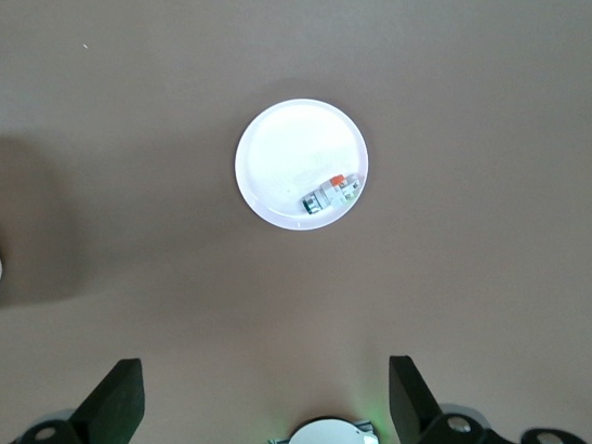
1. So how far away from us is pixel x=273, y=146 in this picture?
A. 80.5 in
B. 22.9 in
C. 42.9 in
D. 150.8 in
B
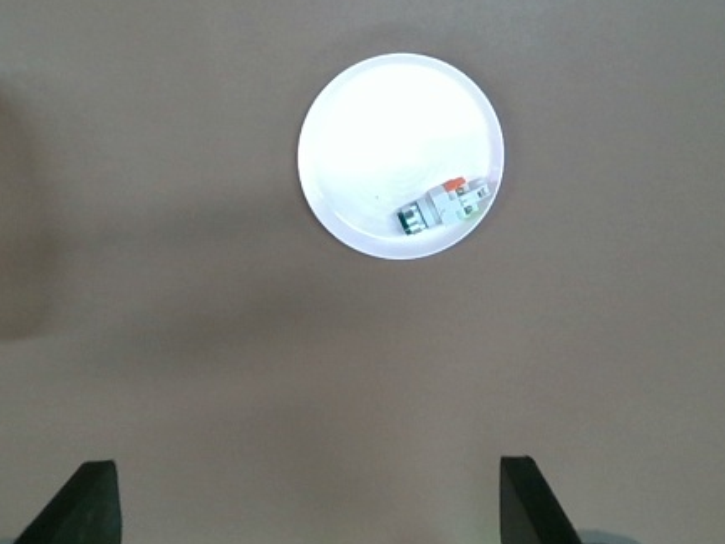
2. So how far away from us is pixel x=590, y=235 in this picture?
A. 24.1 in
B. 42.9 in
A
